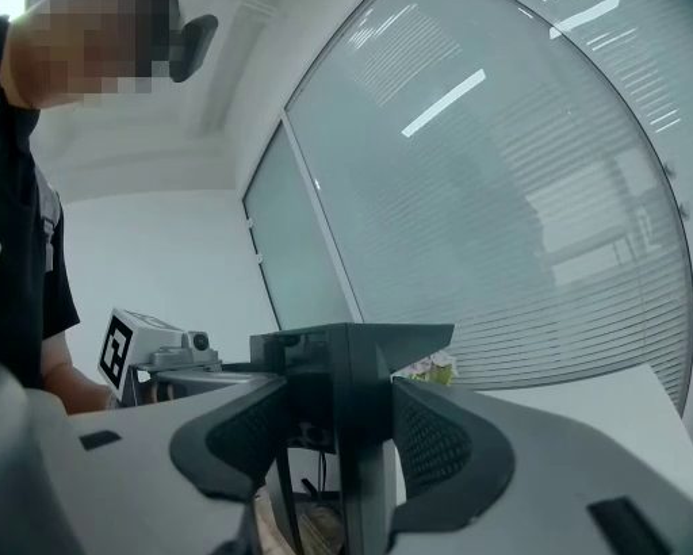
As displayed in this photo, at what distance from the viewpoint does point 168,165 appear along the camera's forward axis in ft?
4.593

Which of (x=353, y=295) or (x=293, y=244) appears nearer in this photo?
(x=353, y=295)

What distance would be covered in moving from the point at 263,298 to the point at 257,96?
1594 millimetres

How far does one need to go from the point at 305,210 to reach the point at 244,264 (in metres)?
0.815

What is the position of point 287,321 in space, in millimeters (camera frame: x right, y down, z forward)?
(-423, 319, 1419)

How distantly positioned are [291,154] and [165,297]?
1.266 m

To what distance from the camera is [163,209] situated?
122.7cm

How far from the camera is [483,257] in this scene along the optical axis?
51.4 centimetres

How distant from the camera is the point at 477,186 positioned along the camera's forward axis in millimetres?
486

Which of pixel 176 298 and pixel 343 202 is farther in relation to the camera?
pixel 176 298

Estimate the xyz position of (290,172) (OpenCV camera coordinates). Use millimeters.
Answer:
(-317, -602, 1064)

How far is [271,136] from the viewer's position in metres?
1.118

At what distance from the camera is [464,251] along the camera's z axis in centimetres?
54.9

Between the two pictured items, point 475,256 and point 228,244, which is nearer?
point 475,256

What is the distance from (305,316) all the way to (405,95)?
118.3cm

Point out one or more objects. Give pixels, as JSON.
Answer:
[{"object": "telephone", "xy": [348, 362]}]

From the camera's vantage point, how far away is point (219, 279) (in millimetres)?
1379

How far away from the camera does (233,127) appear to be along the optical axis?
1.572 metres
